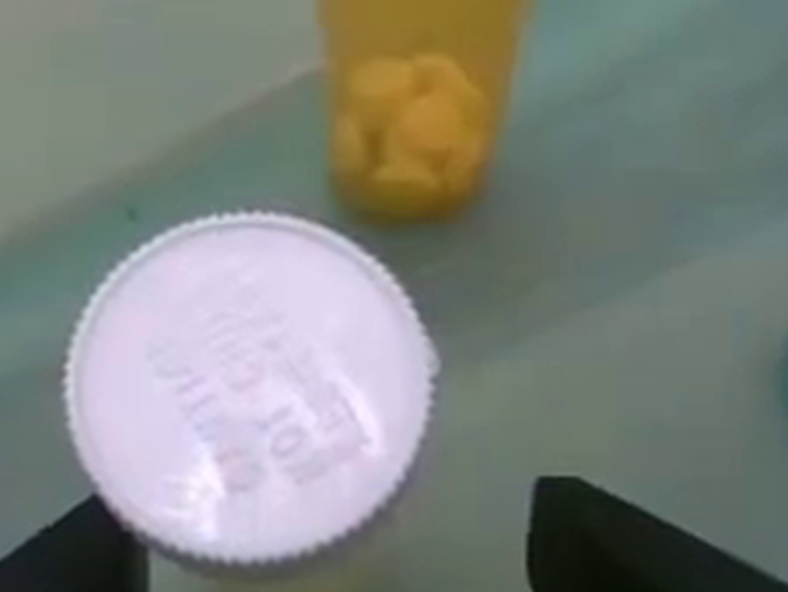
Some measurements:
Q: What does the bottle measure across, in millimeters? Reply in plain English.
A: roughly 29 millimeters
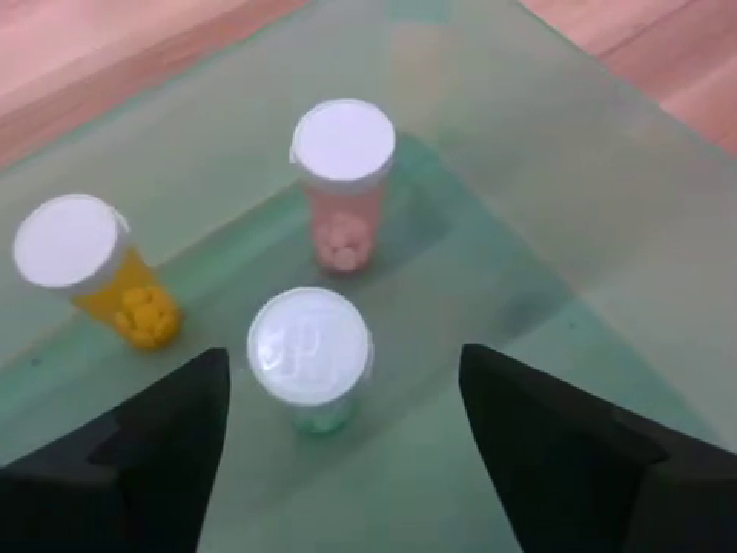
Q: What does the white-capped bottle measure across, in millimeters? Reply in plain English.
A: roughly 27 millimeters
